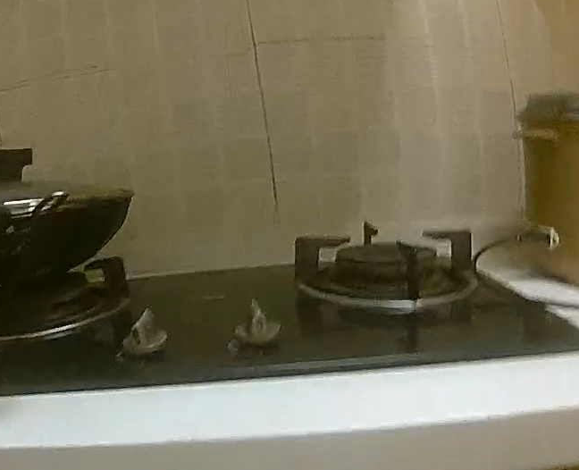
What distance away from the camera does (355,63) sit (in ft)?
2.86

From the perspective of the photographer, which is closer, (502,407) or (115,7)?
(502,407)

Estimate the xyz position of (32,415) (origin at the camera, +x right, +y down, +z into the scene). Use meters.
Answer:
(-0.184, 0.128, 0.350)

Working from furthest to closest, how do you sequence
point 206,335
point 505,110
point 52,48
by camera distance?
point 505,110 → point 52,48 → point 206,335

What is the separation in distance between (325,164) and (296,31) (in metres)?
0.22

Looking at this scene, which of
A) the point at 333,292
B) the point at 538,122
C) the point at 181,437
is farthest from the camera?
the point at 538,122

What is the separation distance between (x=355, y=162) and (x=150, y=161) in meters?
0.33

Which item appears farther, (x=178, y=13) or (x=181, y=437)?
(x=178, y=13)

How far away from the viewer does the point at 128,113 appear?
84.7 cm

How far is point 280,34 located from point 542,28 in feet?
1.60

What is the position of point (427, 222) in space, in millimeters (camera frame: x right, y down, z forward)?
(234, -28, 918)

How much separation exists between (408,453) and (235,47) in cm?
69.6

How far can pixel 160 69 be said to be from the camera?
84.4 cm

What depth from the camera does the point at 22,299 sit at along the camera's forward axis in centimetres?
58.1

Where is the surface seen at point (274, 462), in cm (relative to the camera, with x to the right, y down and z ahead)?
(-0.6, 14.0, 32.2)

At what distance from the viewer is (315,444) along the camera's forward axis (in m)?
0.32

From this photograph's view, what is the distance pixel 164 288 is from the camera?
70.1cm

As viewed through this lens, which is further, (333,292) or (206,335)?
(333,292)

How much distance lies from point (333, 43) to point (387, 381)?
24.84 inches

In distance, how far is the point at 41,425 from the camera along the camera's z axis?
0.34 m

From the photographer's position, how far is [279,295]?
2.072 feet

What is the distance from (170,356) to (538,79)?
0.82 m

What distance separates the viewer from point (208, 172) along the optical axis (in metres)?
0.87
